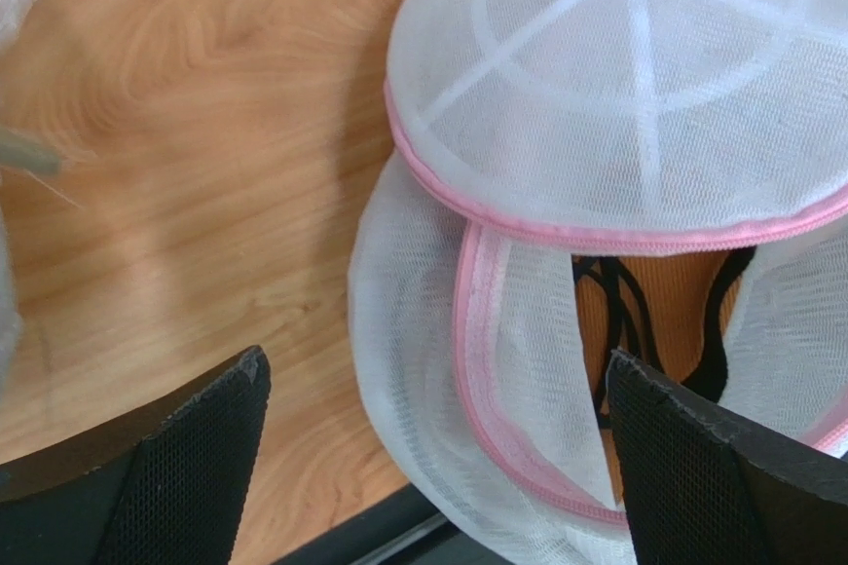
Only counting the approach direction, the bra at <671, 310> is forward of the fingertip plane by 7.3 cm.
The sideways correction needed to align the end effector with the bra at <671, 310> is 9.3 cm to the right.
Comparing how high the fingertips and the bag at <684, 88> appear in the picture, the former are lower.
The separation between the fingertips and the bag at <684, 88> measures 9.2 cm.
